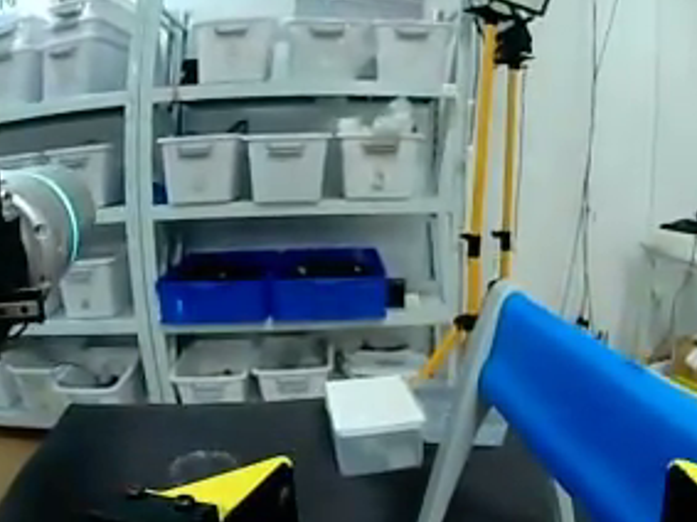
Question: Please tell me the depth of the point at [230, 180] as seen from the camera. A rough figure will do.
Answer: approximately 1.8 metres

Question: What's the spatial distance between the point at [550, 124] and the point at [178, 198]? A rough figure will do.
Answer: approximately 1.7 metres

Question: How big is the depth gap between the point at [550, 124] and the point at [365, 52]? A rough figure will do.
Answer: approximately 0.5 metres

